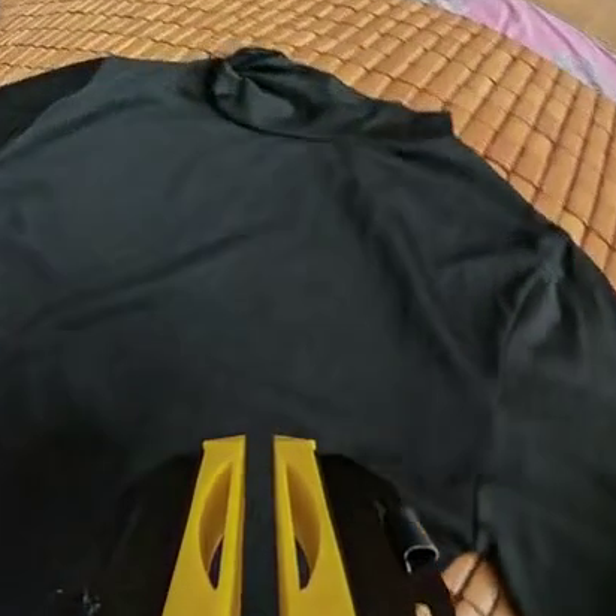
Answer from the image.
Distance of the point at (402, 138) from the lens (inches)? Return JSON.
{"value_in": 11.9}
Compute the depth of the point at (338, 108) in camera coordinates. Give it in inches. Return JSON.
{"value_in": 12.3}
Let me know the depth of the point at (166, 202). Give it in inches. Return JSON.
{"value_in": 11.1}
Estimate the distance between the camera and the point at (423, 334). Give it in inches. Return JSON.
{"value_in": 9.7}
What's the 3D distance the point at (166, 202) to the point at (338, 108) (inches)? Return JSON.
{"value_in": 5.7}
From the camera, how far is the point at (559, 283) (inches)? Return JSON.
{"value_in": 10.3}
